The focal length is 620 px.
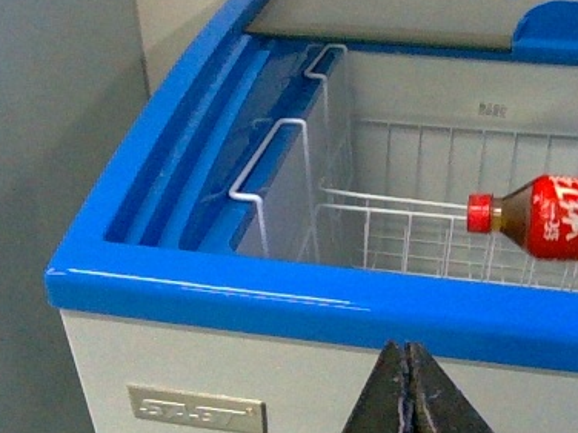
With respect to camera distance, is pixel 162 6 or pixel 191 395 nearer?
pixel 191 395

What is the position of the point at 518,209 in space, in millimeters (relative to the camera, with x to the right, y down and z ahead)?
(147, -5, 382)

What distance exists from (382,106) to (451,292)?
52.7cm

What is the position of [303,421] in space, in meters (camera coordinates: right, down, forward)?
(0.007, 0.101, 0.301)

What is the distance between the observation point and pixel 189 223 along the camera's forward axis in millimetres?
341

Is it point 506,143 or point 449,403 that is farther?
point 506,143

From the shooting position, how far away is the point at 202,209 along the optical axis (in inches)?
14.06

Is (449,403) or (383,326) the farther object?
(383,326)

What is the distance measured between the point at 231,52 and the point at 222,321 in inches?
9.37

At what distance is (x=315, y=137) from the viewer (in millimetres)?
560

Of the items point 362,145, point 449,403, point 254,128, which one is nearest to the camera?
point 449,403

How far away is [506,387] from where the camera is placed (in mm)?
262

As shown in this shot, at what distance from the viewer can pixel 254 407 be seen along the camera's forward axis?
30.2cm

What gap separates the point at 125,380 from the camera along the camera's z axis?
31.6 centimetres

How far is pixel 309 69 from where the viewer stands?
60.0cm

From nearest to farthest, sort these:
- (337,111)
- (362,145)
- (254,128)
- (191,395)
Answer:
(191,395) → (254,128) → (337,111) → (362,145)

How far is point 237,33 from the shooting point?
46.5cm

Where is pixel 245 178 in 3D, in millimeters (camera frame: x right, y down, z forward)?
(-28, -25, 412)

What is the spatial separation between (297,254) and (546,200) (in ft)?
0.682

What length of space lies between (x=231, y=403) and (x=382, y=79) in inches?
20.62

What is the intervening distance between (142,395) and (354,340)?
0.399 feet

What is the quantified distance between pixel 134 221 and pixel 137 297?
53mm

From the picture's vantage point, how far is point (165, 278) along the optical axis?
279 mm
